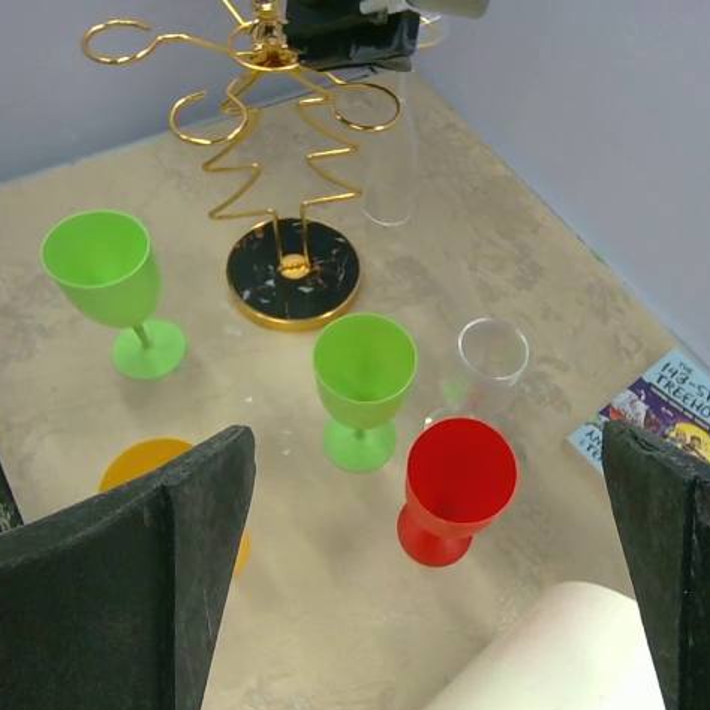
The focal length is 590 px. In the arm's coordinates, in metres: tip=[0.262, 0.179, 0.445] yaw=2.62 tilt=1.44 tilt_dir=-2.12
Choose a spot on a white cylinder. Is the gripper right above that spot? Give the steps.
White cylinder: pixel (574, 659)
Spot straight below the gripper: (359, 635)
Offset right in the image: about 0.114 m
Offset up in the image: about -0.036 m
Image right, in the arm's axes = (cos(yaw), sin(yaw)) = (cos(2.62), sin(2.62)) = (-0.867, 0.498)
Image up, in the arm's axes = (-sin(yaw), cos(yaw)) = (-0.498, -0.867)
Move = offset right * image right + offset up * image up = 0.114 * (-0.867, 0.498) + (-0.036) * (-0.498, -0.867) = (-0.081, 0.088) m
Goal = tip + move = (0.262, 0.179) + (-0.081, 0.088) = (0.181, 0.267) m
Distance to move = sqrt((-0.081)^2 + 0.088^2) = 0.120 m
Lined up (within 0.02 m)? 0.120 >= 0.02, so no
